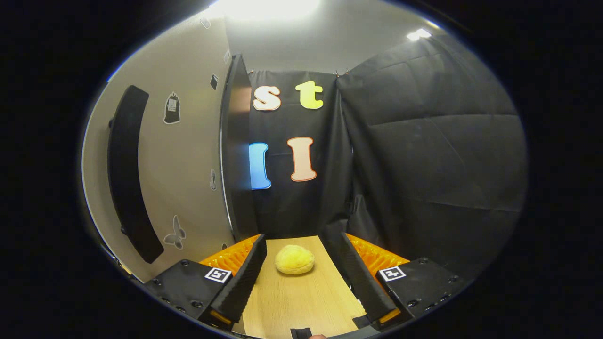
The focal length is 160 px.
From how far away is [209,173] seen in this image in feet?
0.889

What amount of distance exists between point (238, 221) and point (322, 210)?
701 mm

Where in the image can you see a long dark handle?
(129, 174)

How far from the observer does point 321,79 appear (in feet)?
3.227

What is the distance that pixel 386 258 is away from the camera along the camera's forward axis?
3.32 inches

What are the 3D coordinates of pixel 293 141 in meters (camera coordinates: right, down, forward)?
(-0.056, -0.232, 0.937)

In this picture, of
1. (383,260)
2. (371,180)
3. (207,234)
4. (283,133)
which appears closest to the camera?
(383,260)

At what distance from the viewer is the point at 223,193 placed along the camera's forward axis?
33.8 cm

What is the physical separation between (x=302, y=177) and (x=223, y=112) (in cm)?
69.4

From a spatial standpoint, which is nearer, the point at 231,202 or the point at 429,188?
the point at 231,202

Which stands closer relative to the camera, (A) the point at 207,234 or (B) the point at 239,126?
(A) the point at 207,234

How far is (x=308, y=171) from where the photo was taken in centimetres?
96.0

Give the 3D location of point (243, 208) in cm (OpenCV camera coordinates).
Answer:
(-19.9, 13.6, 46.8)

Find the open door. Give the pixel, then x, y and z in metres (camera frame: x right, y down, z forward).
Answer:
(188, 155), at (-0.182, -0.032, 0.189)

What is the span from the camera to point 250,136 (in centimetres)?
86.7

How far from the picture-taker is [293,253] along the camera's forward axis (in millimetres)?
516

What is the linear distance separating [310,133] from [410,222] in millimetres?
835

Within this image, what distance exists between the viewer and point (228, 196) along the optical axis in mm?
344

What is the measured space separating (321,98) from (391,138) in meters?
0.642
